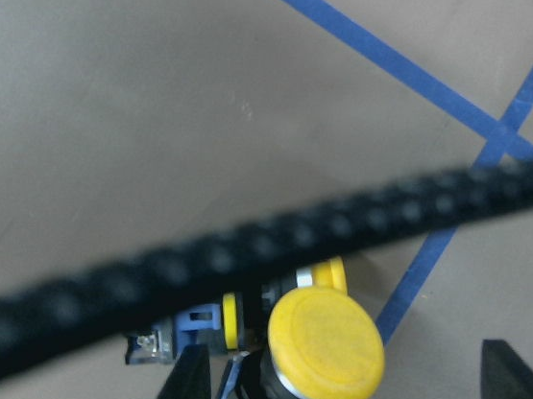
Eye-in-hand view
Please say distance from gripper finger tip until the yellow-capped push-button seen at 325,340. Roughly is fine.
3cm
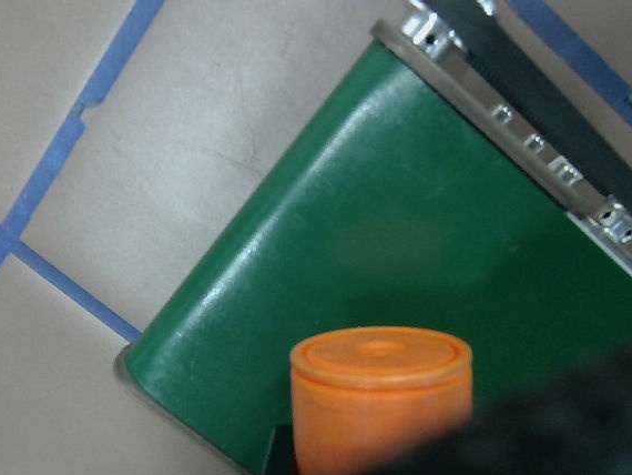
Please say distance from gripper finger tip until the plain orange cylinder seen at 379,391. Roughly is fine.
5cm
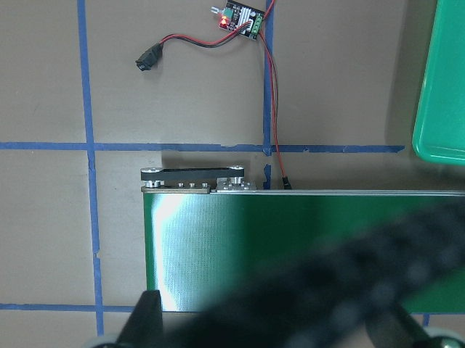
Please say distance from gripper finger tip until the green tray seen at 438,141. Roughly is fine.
40cm
